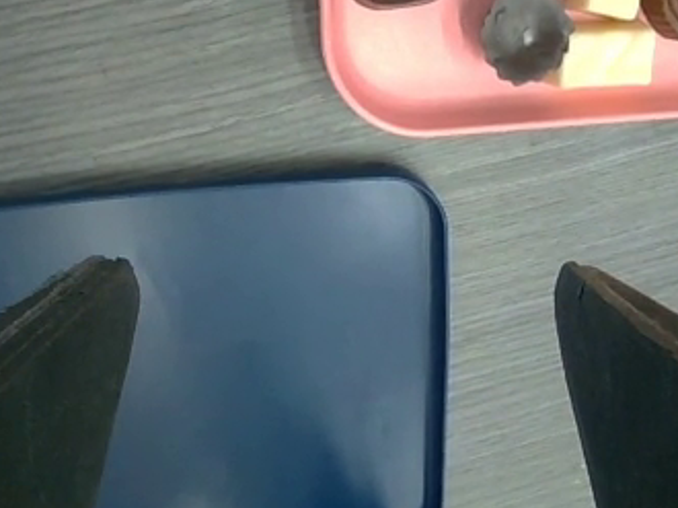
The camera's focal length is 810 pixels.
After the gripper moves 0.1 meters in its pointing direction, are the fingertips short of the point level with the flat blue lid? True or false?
False
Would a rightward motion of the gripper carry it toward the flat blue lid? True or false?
False
